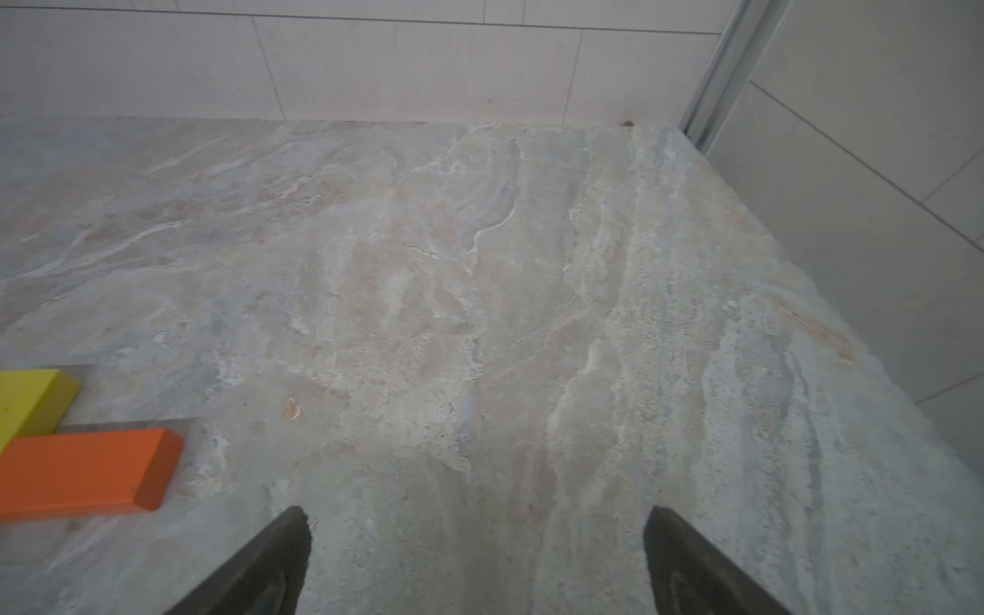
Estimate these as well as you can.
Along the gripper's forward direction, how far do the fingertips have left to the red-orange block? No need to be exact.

around 4 centimeters

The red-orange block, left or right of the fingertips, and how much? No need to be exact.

17 centimeters left

